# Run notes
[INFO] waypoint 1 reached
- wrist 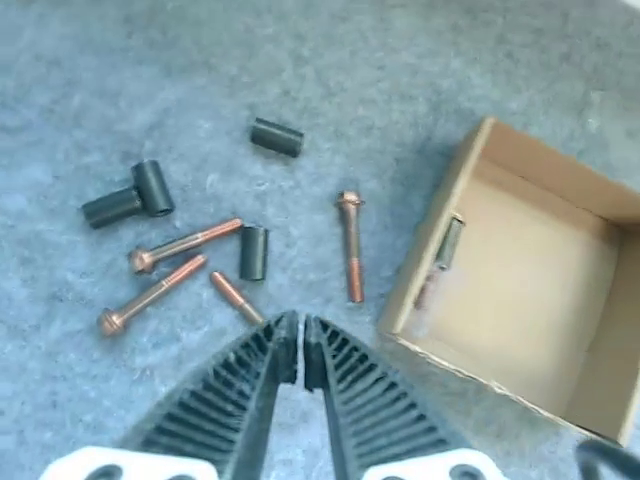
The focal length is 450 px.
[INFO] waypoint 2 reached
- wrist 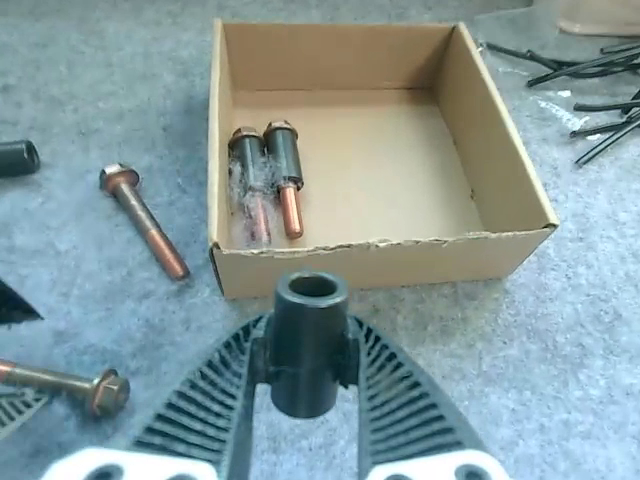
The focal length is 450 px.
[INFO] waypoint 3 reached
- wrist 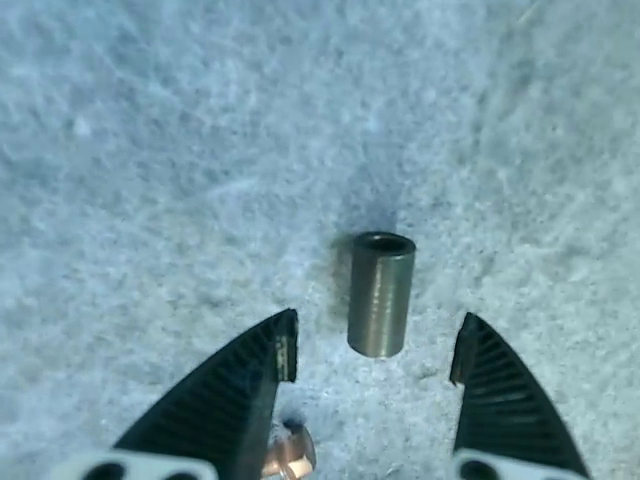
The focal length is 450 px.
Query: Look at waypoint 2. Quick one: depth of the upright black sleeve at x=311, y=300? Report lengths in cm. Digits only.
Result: 10.9
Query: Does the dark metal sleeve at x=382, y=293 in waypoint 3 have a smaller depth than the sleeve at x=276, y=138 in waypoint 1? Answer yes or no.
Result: Yes.
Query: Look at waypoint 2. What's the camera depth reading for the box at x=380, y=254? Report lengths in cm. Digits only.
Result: 19.8
